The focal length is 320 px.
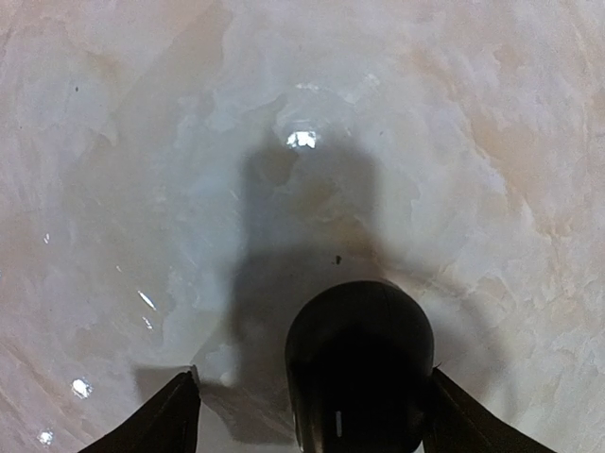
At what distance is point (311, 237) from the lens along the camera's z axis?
3.48 inches

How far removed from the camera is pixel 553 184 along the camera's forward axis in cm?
8.6

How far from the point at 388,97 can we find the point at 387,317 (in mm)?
58

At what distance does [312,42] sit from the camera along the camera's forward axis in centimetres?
8.1

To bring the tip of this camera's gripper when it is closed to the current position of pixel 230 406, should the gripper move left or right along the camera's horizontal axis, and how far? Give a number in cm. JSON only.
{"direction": "left", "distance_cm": 2.7}

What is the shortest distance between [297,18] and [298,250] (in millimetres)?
67

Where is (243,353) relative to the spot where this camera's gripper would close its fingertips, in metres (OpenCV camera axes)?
(-0.020, -0.013, 0.001)

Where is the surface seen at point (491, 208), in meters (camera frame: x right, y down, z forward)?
(0.057, -0.005, 0.087)

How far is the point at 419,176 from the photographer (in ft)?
0.282

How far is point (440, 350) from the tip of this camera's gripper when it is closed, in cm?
4.5

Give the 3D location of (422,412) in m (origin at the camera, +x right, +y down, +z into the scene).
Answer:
(0.032, 0.051, 0.074)

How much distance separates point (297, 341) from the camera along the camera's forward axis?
0.077 m

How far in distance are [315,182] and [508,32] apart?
83 mm

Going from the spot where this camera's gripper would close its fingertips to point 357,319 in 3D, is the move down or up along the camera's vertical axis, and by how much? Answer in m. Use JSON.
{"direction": "up", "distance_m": 0.031}

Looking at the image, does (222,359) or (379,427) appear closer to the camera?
(379,427)

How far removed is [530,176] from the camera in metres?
0.085

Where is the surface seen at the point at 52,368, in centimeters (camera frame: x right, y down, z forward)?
(-10.6, 6.0, 9.8)

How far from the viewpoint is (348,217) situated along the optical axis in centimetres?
8.8

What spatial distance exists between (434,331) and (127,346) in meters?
0.103

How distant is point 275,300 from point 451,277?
0.174ft

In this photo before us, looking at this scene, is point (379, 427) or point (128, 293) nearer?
point (379, 427)

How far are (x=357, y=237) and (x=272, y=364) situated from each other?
0.048 m

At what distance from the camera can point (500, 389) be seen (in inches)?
3.81

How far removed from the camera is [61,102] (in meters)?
0.083
